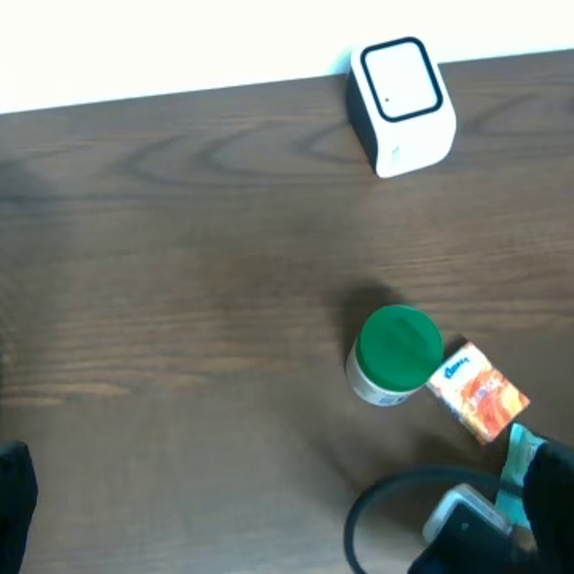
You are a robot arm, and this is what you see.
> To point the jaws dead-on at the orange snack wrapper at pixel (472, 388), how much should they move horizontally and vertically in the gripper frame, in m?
Move 0.170 m to the right and 0.203 m down.
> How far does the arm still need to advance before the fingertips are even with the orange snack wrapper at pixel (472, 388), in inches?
About 11.6 in along the axis.
